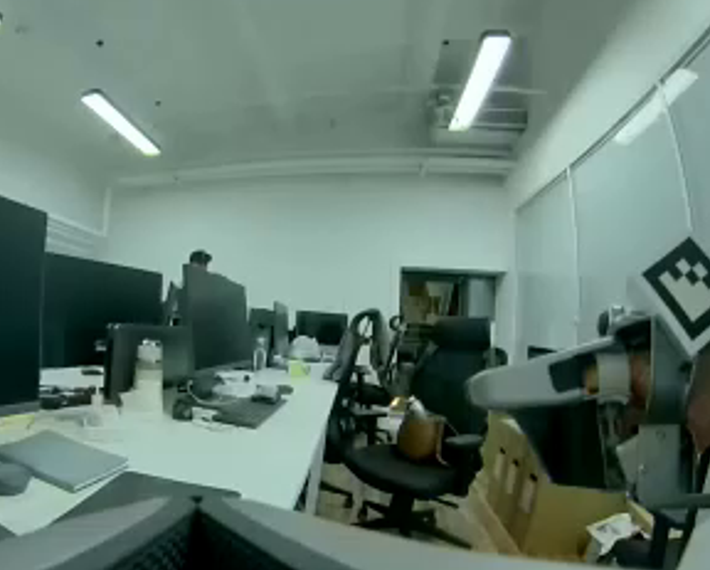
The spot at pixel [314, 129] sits 4.5 metres from the camera.
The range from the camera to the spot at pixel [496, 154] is 4.5 metres.
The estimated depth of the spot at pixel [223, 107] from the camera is 3.8 metres.
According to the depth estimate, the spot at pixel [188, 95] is 3.5 metres from the camera.
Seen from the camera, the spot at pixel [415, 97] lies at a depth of 4.0 metres.
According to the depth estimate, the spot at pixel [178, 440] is 0.7 metres from the camera.
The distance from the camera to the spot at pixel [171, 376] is 1.2 metres.
